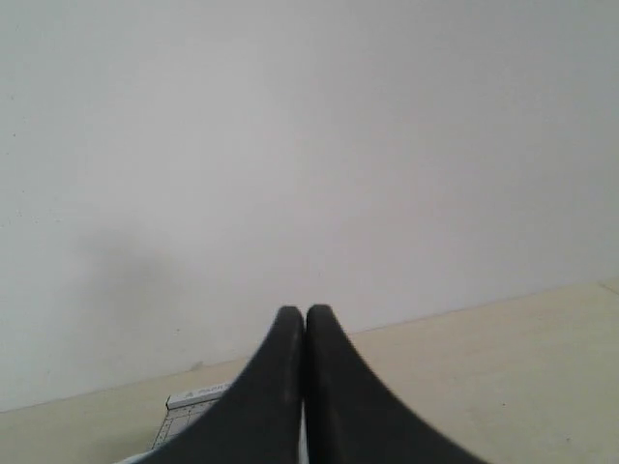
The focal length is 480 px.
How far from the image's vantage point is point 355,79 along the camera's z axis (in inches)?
24.52

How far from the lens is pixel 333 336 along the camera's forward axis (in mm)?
99

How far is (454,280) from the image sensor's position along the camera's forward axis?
686 mm

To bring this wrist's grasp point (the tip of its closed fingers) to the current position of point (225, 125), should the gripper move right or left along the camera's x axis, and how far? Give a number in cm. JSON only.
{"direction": "left", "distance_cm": 10.6}

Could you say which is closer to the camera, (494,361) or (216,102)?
(494,361)

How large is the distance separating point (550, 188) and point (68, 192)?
0.662 m

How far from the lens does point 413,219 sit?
667mm

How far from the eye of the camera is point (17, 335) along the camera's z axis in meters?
0.718

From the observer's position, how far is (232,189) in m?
0.662

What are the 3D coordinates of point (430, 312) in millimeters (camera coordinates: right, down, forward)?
(183, 156, 698)

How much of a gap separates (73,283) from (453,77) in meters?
0.603

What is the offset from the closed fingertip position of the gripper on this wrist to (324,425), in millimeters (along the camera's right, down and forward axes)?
(3, -1, -48)

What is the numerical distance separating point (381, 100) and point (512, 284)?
32.3 cm

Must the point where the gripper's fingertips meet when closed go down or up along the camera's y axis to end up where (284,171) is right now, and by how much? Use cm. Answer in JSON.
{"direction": "up", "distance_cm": 8.0}

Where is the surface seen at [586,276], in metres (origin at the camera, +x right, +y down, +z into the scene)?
(0.396, 0.101, 0.679)

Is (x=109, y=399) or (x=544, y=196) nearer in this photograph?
(x=544, y=196)

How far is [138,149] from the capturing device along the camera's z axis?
65.2 cm

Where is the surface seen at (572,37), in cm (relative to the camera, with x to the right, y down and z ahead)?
(33.6, -21.1, 60.6)

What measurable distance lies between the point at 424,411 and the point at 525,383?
0.367 feet

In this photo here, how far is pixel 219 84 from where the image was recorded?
628mm

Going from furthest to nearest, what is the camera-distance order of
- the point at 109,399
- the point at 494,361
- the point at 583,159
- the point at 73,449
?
the point at 109,399 → the point at 583,159 → the point at 73,449 → the point at 494,361

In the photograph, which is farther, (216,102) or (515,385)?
(216,102)

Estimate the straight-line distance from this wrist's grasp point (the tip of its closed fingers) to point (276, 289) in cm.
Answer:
58.3

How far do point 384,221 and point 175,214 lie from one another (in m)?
0.293

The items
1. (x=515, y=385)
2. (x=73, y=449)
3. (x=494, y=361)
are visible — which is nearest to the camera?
(x=515, y=385)

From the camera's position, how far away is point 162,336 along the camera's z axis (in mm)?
715

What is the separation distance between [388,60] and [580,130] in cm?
27.0
